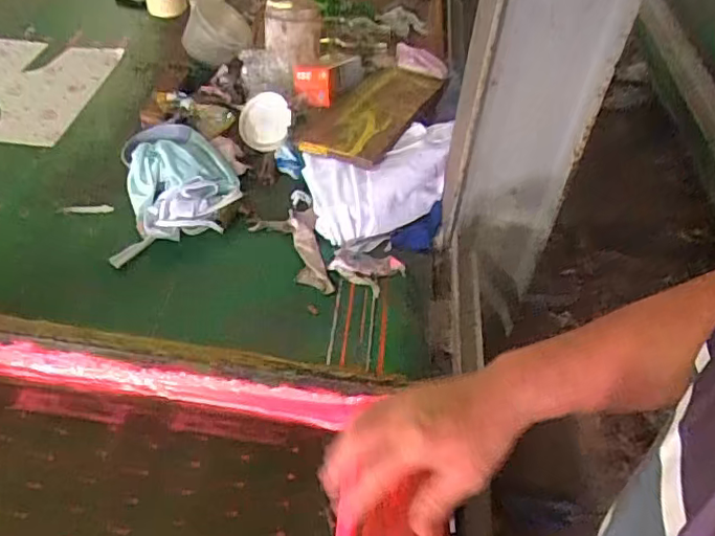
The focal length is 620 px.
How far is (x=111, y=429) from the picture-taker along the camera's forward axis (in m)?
0.643

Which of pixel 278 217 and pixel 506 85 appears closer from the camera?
pixel 506 85

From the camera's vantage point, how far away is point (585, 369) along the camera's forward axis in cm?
49.6

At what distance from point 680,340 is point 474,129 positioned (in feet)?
1.254

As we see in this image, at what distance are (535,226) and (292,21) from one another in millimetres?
545

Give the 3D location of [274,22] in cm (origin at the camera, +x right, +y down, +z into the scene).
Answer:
(-14.7, -43.7, 109.4)

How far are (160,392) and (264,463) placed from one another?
143 millimetres

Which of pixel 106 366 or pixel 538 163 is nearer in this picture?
pixel 106 366

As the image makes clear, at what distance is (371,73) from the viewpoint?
1168 millimetres

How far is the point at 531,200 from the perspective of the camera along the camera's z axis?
0.896 metres

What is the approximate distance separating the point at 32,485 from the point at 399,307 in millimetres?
455

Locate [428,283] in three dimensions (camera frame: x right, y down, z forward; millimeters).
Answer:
(98, 21, 842)

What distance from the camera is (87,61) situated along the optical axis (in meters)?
1.207

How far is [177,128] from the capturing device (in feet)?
3.166

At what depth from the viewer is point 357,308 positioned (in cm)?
79.4

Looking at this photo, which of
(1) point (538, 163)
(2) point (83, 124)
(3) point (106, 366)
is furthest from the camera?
(2) point (83, 124)

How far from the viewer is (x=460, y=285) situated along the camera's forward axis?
84.2 centimetres

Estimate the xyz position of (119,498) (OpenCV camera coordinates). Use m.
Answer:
(-0.228, 0.221, 0.590)

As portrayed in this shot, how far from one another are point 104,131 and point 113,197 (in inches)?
4.29

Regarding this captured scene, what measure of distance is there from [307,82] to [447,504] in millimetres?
759

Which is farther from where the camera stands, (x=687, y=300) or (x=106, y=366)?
(x=106, y=366)

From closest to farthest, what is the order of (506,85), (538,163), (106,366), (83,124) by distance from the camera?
(106,366), (506,85), (538,163), (83,124)

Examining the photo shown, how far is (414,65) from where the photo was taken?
124.0cm
